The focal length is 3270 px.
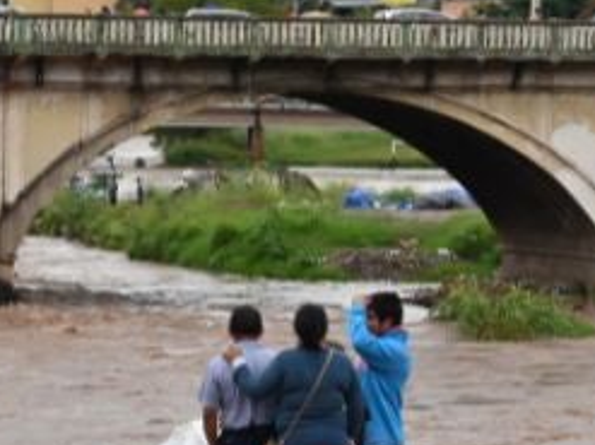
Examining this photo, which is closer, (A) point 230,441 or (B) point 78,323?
(A) point 230,441

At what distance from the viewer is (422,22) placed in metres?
51.0

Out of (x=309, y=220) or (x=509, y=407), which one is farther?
(x=309, y=220)

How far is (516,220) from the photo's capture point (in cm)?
5666

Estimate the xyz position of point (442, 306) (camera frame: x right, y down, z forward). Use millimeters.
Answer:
(2110, 1233, 47906)

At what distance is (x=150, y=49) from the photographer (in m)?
49.9

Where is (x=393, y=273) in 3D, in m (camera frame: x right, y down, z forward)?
(1.67, 0.88, 56.87)

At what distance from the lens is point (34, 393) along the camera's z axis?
36553 millimetres

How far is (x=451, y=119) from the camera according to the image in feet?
171

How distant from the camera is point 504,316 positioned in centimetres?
4522

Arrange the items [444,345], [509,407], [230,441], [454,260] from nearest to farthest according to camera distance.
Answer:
[230,441] → [509,407] → [444,345] → [454,260]

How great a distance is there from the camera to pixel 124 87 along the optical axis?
50.5 meters

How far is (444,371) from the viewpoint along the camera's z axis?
4002cm

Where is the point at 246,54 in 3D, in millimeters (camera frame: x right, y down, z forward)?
(-779, -2592, 50308)

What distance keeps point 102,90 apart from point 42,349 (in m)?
9.41

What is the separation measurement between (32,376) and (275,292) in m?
15.4

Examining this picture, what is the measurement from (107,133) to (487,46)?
611cm

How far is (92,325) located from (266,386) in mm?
29593

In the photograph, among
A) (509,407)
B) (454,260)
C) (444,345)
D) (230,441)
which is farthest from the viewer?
(454,260)

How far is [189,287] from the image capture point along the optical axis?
53968 millimetres

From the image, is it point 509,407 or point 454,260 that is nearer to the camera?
point 509,407

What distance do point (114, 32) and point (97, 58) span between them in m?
0.53

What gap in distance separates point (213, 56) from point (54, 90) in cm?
250
